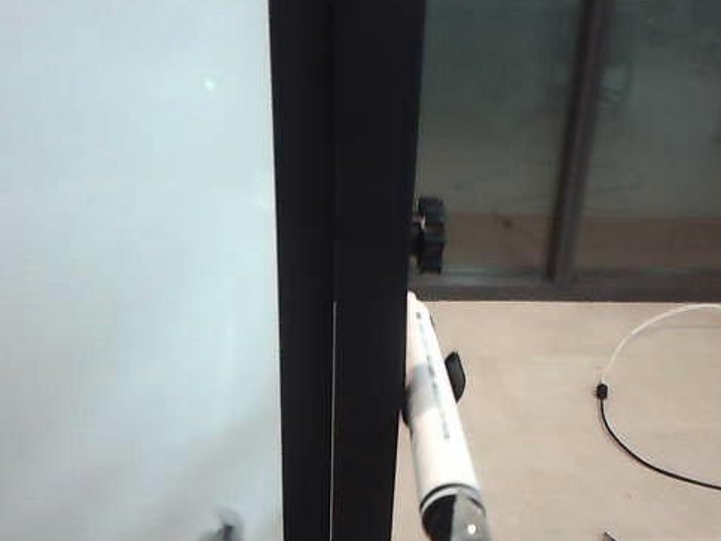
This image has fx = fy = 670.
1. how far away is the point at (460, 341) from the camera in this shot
approx. 1.83 m
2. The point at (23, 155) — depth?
approx. 0.18 m
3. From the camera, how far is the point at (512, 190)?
approx. 1.91 m
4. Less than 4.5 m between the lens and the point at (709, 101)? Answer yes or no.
yes
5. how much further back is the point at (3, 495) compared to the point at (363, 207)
approx. 0.05 m
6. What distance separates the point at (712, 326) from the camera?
approx. 1.96 m
